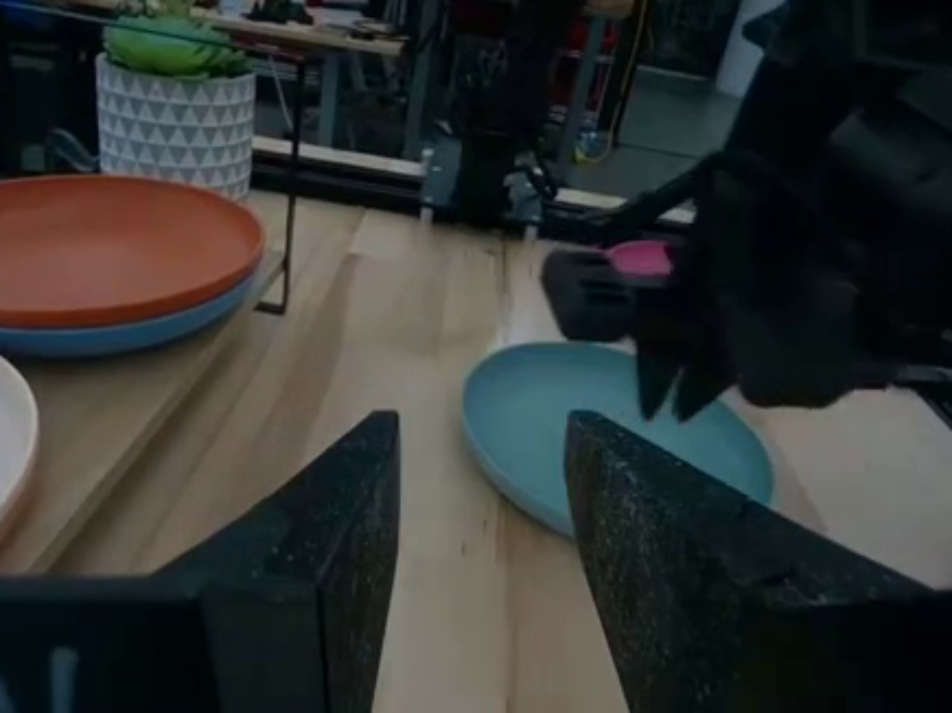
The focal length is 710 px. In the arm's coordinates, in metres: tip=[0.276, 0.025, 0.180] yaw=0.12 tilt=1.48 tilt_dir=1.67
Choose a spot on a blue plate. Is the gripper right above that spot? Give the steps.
Blue plate: at (541, 381)
Where the gripper would land: below the picture
Error right in the picture ≈ 0.085 m
Error up in the picture ≈ 0.312 m
Picture right, in the arm's axes = (cos(yaw), sin(yaw)) = (cos(0.12), sin(0.12)) = (0.993, 0.120)
Picture up, in the arm's axes = (-sin(yaw), cos(yaw)) = (-0.120, 0.993)
Move = error right * picture right + error up * picture up = 0.085 * (0.993, 0.120) + 0.312 * (-0.120, 0.993) = (0.047, 0.320) m
New position = tip + move = (0.276, 0.025) + (0.047, 0.320) = (0.323, 0.345) m
Length of the move = sqrt(0.047^2 + 0.320^2) = 0.323 m
Lined up (within 0.02 m)? 0.323 >= 0.02, so no
